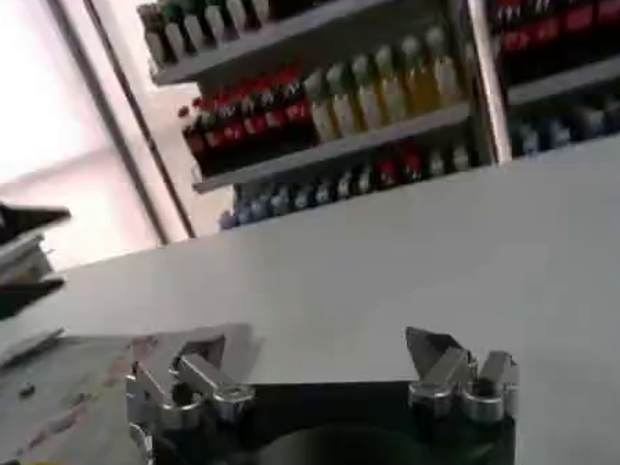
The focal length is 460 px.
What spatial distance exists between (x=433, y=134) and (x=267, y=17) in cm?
61.6

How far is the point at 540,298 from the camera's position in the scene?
1.048ft

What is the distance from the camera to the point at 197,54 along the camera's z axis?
140.5cm

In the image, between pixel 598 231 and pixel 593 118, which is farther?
pixel 593 118

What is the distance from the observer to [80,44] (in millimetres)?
2082

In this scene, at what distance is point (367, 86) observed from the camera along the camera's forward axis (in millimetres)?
1306

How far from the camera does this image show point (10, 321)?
675 mm

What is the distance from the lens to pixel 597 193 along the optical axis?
0.427m

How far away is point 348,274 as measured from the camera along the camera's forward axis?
44.9 centimetres

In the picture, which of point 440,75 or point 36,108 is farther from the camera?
point 36,108

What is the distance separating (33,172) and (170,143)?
0.897 m

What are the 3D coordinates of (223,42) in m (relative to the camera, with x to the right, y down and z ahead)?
(-0.258, -0.564, 1.376)

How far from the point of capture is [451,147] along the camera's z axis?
1440 millimetres

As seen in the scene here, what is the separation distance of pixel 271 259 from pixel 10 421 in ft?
0.986

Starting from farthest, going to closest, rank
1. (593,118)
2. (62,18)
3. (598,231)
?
(62,18) > (593,118) > (598,231)

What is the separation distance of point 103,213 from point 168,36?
1336 mm

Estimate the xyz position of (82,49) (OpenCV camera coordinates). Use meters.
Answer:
(-1.036, -0.831, 2.088)

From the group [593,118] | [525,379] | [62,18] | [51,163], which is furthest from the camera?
[51,163]

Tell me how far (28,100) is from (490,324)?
2.589m

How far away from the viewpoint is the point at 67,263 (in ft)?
8.715

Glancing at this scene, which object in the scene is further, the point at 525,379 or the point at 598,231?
the point at 598,231

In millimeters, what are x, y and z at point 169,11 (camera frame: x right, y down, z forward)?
(-422, -660, 1385)

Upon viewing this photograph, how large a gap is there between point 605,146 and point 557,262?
0.832ft
